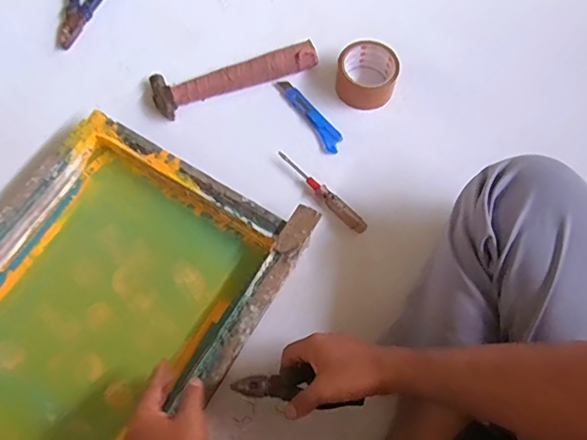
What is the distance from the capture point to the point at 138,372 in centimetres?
58.9

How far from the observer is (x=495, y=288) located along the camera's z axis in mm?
490

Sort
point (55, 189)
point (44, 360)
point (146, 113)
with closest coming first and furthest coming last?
1. point (44, 360)
2. point (55, 189)
3. point (146, 113)

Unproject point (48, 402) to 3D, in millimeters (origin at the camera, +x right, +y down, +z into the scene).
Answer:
(-295, 220, 566)

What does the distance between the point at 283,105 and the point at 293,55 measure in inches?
3.27

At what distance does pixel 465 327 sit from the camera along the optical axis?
493 millimetres

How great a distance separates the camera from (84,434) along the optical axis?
55.3cm

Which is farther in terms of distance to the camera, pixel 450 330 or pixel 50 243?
pixel 50 243

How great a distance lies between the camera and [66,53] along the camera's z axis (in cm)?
77.2

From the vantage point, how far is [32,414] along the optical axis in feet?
1.83

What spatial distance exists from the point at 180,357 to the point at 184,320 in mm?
54

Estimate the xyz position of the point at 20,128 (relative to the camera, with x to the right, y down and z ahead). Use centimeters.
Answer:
(-41.5, -13.8, 73.4)

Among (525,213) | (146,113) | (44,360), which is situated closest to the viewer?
(525,213)

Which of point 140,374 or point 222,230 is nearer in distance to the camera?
point 140,374

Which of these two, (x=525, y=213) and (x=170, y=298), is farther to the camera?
(x=170, y=298)

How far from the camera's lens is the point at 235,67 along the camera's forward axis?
28.80 inches

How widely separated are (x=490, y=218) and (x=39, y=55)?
0.72m

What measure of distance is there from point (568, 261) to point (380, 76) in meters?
0.42

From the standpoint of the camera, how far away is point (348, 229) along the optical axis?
674 mm

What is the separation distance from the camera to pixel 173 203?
670 millimetres

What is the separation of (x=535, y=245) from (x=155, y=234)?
0.47m

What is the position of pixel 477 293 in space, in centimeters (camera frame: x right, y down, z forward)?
(19.5, 7.8, 49.5)

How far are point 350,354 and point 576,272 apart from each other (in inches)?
9.36
